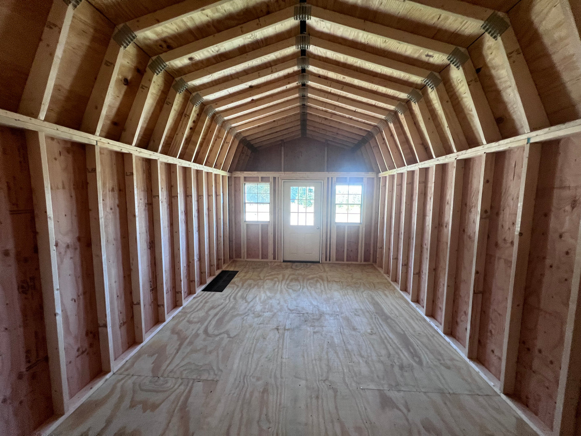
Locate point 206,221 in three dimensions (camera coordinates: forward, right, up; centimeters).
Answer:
(441, -157, -6)

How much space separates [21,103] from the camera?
1460 mm

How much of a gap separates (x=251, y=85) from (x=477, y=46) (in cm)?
250

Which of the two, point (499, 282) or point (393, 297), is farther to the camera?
point (393, 297)

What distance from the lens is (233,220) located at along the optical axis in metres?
5.86

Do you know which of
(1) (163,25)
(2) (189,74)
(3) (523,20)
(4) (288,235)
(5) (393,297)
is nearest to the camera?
(3) (523,20)

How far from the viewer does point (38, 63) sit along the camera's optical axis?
4.71 ft

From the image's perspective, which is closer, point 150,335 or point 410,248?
point 150,335

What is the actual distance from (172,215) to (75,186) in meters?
1.37

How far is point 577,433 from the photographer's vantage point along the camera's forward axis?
57.1 inches

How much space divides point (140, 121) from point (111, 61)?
0.53 meters

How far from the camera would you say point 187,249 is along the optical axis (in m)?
3.79

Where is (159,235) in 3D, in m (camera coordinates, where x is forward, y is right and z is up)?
(2.87, -1.59, -0.21)

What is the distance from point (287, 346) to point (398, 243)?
2.87 meters

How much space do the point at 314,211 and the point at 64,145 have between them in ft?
15.1

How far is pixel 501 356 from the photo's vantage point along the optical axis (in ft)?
6.64

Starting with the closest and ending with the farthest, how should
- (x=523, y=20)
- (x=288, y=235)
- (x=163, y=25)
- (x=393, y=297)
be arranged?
(x=523, y=20), (x=163, y=25), (x=393, y=297), (x=288, y=235)

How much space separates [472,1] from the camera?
165cm

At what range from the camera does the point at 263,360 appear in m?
2.36

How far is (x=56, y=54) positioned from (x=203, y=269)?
3383mm

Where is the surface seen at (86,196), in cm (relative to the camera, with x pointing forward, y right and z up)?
(201, -174, 19)

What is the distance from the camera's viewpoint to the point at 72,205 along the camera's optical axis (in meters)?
1.89
